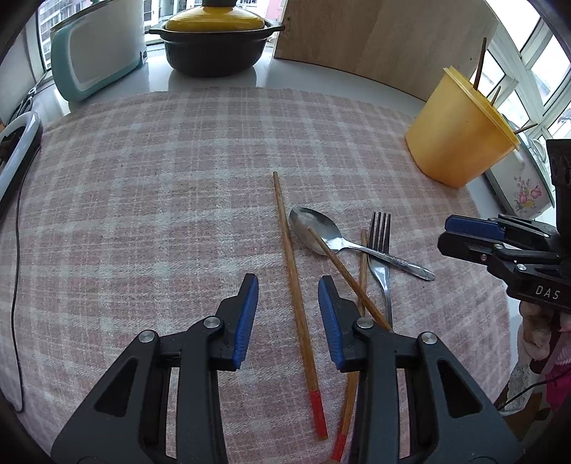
1. I need to know: is the red-tipped chopstick @ (296, 296) over 31cm from the camera? If it isn't there, say 'null'.
no
2. Is the checked cloth @ (142, 196) or is the point at (286, 122) the farther one from the camera? If it isn't there, say 'null'.
the point at (286, 122)
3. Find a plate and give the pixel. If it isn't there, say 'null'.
null
4. Check whether the distance from the camera to the point at (456, 292) exceeds 40cm.
no
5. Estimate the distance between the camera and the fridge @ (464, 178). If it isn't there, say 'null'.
null
